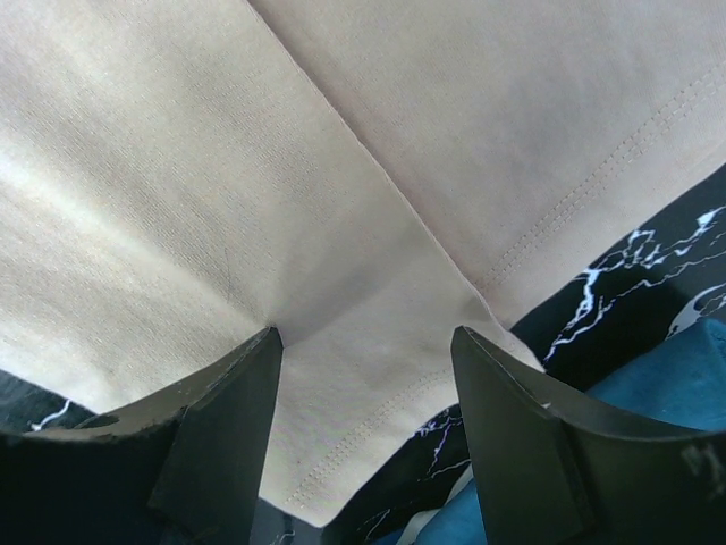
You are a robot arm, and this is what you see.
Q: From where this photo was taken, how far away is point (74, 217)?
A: The image puts point (74, 217) at a depth of 0.116 m.
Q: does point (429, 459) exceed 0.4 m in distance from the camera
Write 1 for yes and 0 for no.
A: 0
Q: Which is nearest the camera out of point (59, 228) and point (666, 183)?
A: Comparing how far point (59, 228) and point (666, 183) are from the camera, the nearer is point (59, 228).
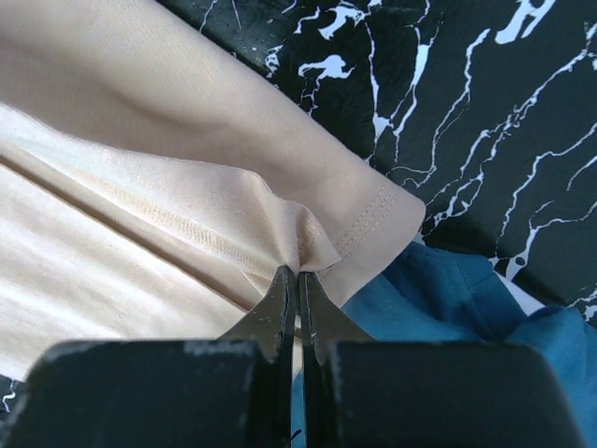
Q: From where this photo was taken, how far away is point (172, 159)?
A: The image puts point (172, 159) at a depth of 0.159 m.
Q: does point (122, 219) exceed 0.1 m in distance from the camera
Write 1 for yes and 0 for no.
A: 1
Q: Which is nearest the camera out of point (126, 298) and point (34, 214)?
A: Comparing how far point (126, 298) and point (34, 214) are from the camera, the nearer is point (34, 214).
